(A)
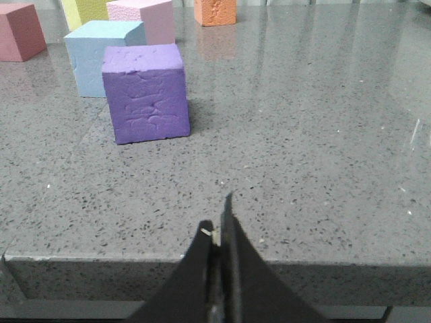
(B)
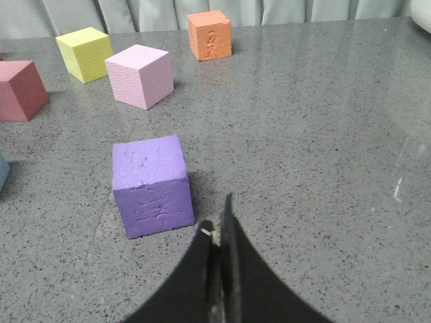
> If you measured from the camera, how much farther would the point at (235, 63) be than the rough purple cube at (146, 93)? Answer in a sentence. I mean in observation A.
The front-to-back separation from the rough purple cube at (146, 93) back to the point at (235, 63) is 16.8 centimetres.
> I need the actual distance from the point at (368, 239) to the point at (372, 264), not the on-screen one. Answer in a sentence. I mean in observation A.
The Euclidean distance from the point at (368, 239) to the point at (372, 264) measures 1.6 centimetres.
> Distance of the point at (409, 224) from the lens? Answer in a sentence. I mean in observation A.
The point at (409, 224) appears at a camera distance of 18.8 centimetres.
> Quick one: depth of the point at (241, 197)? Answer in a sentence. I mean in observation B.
From the lens, the point at (241, 197) is about 31.7 centimetres away.
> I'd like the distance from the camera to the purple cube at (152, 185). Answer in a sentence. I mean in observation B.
Seen from the camera, the purple cube at (152, 185) lies at a depth of 25.7 centimetres.
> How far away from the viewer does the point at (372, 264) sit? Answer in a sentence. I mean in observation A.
The range from the camera to the point at (372, 264) is 16.8 centimetres.
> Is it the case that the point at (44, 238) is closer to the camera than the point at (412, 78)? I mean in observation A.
yes
